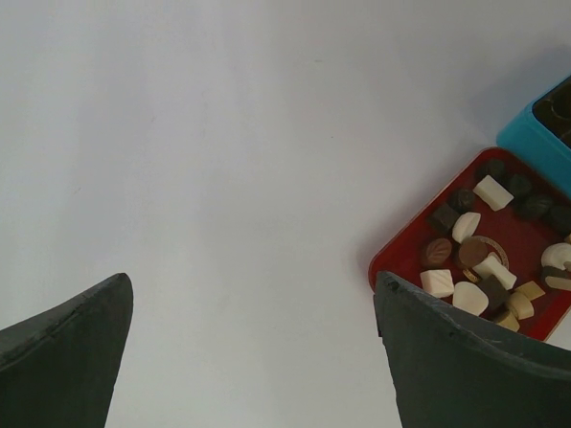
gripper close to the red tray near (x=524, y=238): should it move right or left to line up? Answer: Right
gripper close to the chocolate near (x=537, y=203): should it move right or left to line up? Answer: Right
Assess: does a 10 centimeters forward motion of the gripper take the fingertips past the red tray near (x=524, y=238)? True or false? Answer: False
